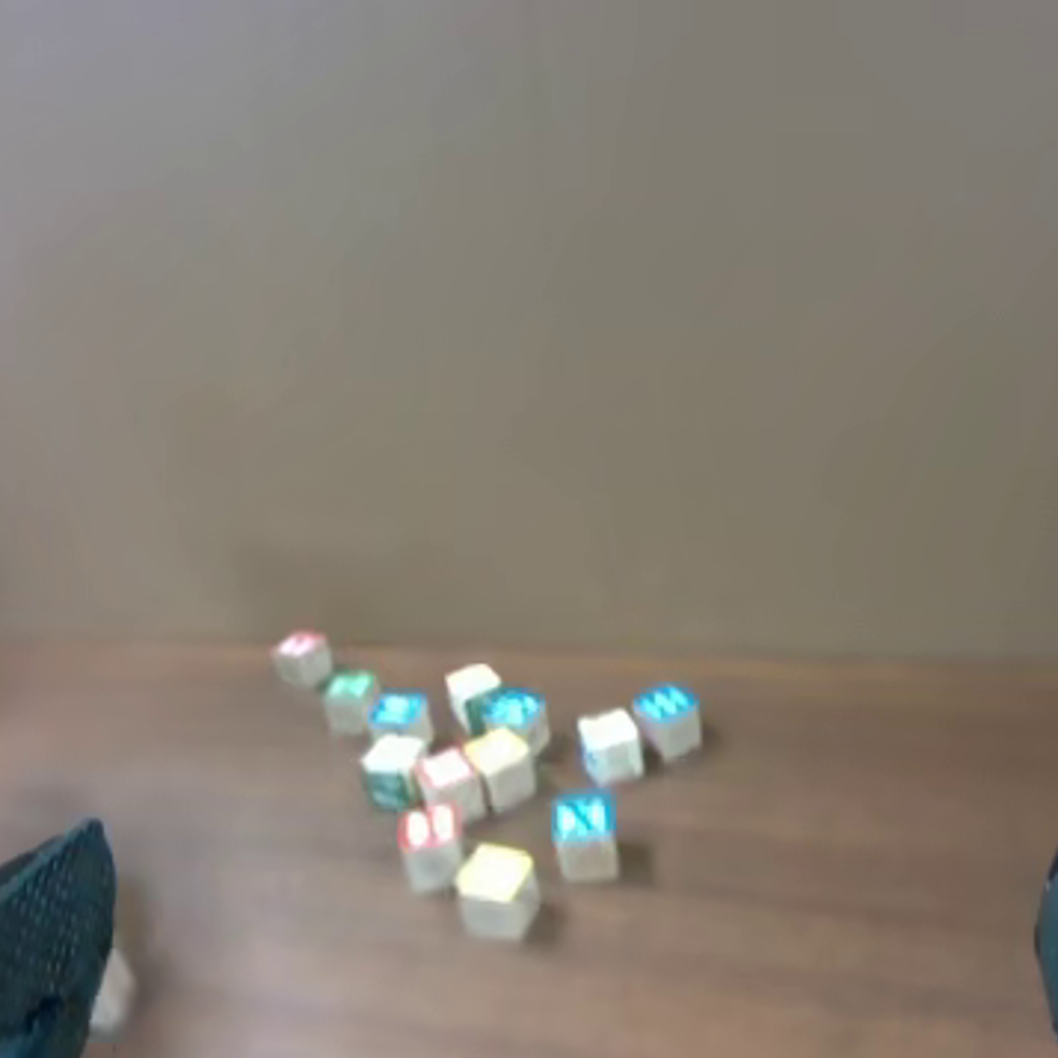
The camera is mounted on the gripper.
The span of the cube at <499, 890> from edge to edge is 3.9 centimeters.
